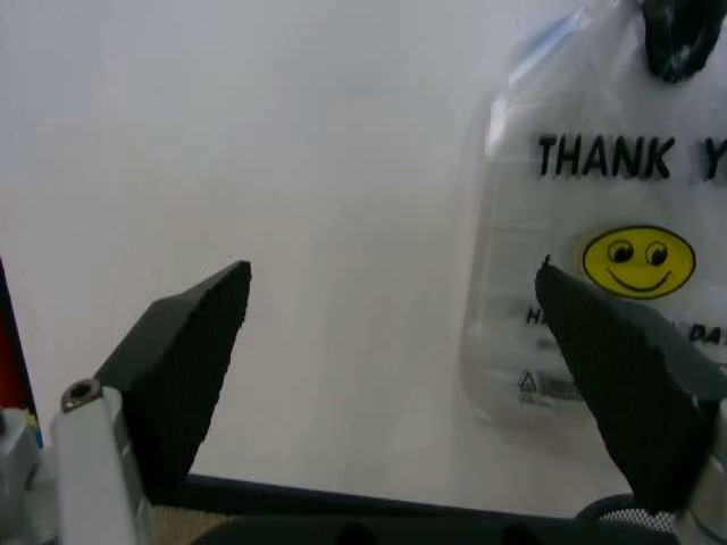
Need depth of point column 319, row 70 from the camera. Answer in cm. 41.3cm
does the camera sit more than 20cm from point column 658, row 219 yep
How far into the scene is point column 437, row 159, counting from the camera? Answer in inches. 16.9in
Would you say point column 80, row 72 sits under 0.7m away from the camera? yep
